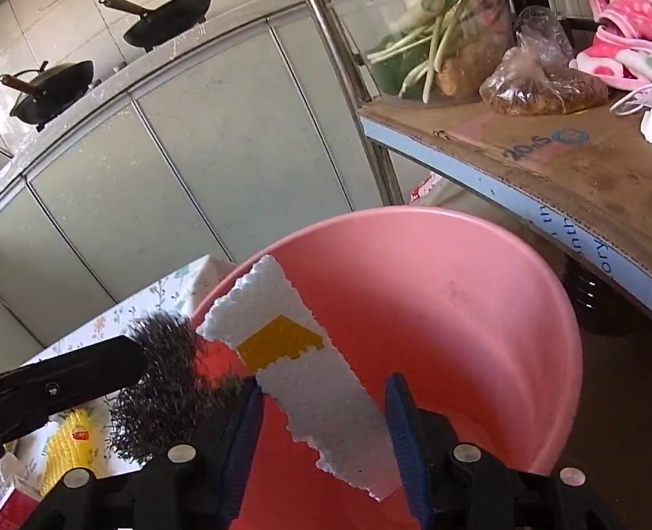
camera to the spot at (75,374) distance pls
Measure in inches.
3.9

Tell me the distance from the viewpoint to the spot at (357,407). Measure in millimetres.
119

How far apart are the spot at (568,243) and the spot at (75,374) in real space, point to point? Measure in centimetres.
29.1

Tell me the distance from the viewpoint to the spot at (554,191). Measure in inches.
8.0

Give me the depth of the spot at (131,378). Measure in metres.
0.119

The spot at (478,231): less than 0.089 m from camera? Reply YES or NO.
NO.

